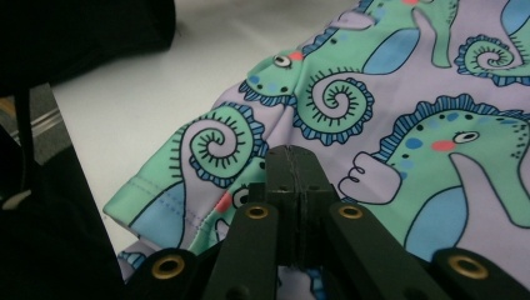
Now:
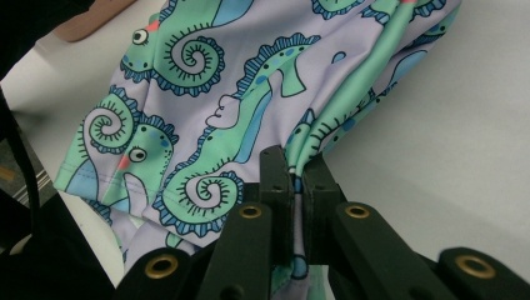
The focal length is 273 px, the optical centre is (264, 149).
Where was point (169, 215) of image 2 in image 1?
hidden
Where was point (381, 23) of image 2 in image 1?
out of view
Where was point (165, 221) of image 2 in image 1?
hidden
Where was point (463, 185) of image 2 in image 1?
out of view
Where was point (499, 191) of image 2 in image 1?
out of view
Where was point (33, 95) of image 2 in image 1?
hidden
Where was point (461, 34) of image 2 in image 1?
out of view
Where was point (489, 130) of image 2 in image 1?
out of view
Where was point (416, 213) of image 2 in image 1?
out of view
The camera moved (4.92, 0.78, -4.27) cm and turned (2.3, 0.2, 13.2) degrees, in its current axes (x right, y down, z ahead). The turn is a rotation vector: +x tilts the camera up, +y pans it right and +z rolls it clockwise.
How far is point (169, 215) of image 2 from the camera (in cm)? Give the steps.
Match in image 1: hidden, so can't triangulate
Depth ≈ 12.5 cm
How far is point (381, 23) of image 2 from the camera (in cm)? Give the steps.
Match in image 1: out of view, so can't triangulate
Depth ≈ 9.9 cm
